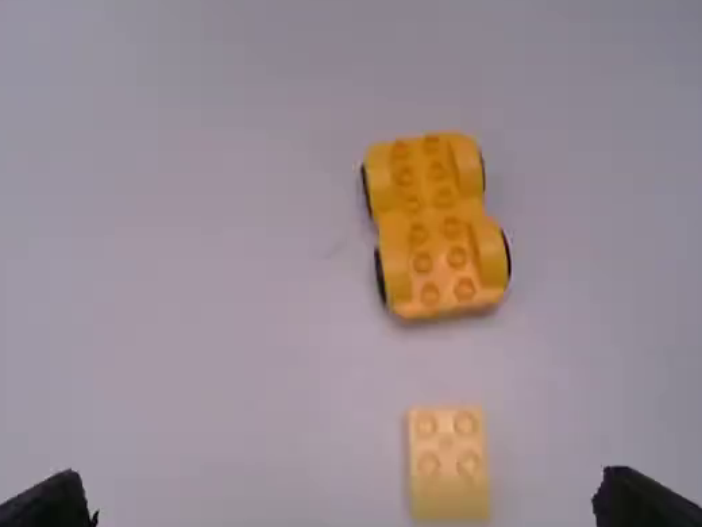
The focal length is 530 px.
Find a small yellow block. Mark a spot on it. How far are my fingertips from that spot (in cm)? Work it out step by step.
Where the fingertips would meet: at (345, 499), depth ≈ 9.5 cm
Small yellow block: at (448, 481), depth ≈ 22.3 cm
Ahead = object depth − fingertip depth = 22.3 − 9.5 = 12.8 cm
Right of the fingertips ≈ 4.5 cm
Down from the fingertips ≈ 3.9 cm
Straight-line distance = √(ahead² + right² + down²) = √(12.8² + 4.5² + 3.9²) = 14.1 cm
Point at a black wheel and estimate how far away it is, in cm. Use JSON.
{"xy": [380, 272], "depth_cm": 24.5}
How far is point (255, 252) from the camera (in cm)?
28.1
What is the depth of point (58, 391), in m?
0.269
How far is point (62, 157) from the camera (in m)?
0.321
